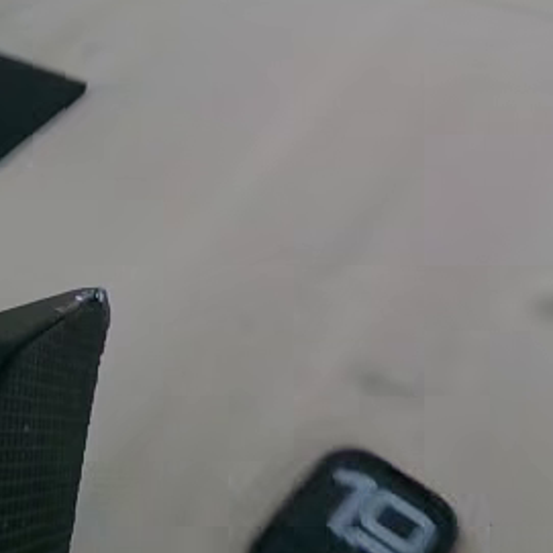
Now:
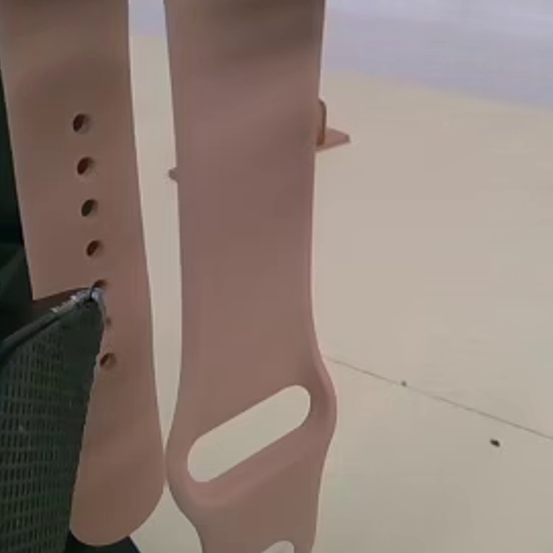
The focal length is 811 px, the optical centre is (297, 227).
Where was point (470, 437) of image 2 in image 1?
out of view
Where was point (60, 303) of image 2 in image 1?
on the gripper
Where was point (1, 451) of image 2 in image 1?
on the gripper
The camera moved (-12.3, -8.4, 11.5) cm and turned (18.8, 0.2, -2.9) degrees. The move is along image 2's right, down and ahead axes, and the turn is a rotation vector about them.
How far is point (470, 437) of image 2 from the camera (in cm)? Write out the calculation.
Match in image 1: out of view, so can't triangulate
Depth by eye ≈ 27.6 cm
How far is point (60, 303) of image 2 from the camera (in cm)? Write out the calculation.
Match in image 1: it moves with the camera, so can't triangulate
Depth by eye ≈ 9.2 cm
